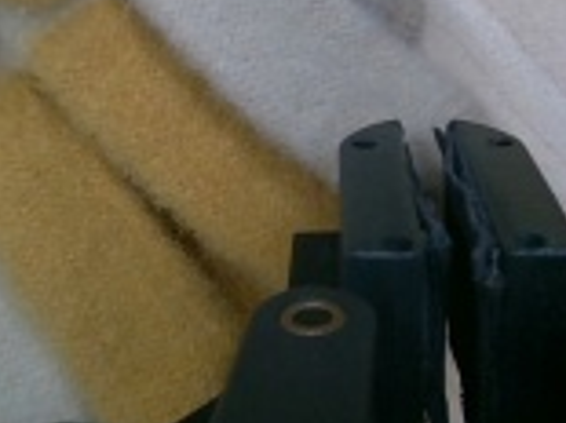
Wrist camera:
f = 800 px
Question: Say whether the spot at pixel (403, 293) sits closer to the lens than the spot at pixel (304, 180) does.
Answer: yes

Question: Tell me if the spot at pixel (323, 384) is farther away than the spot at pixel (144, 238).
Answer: no

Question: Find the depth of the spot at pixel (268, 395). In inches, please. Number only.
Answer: 2.5

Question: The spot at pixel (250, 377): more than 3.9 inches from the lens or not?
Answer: no

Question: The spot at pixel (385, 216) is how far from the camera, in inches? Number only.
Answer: 3.2

